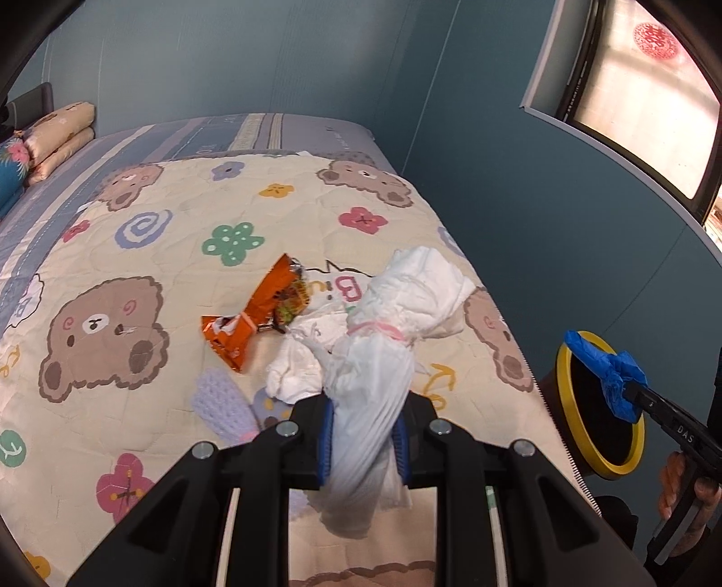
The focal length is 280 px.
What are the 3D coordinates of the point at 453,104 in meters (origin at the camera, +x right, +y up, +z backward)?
(0.456, 0.993, -1.041)

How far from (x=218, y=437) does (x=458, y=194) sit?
120.9 centimetres

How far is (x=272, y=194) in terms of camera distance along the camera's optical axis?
47.2 cm

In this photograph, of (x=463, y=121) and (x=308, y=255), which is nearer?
(x=308, y=255)

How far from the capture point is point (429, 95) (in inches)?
48.48

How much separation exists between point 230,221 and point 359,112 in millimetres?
1334

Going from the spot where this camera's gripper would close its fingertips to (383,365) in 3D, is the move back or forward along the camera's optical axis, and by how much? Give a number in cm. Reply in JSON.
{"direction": "back", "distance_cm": 3.2}

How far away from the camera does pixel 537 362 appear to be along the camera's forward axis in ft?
2.28

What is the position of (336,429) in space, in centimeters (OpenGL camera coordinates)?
(-0.8, -4.2, -8.8)

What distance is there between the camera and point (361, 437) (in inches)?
3.33

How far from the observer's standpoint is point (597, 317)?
501 mm

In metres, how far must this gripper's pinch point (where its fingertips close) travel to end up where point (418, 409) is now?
0.05

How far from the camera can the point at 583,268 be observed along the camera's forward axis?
0.54 m

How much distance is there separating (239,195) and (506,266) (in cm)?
82.3

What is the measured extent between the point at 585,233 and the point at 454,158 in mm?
763

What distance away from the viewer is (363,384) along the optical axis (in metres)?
0.09

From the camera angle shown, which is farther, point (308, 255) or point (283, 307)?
point (308, 255)

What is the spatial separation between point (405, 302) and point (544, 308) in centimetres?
76.3

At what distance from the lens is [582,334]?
1.223ft

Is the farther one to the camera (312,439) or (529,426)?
(529,426)

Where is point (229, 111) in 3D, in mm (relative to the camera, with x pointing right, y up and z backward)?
(-737, 1093, -1136)

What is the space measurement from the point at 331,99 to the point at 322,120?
207mm

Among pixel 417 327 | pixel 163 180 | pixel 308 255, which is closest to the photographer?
pixel 417 327

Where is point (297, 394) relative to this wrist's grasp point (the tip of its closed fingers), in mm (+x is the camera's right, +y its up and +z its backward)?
(-60, -49, -121)

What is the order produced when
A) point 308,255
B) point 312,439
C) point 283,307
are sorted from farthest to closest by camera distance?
point 308,255
point 283,307
point 312,439

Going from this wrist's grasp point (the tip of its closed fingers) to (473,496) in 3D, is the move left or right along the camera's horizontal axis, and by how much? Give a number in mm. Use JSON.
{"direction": "right", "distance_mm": 26}

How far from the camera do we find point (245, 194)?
0.46 metres
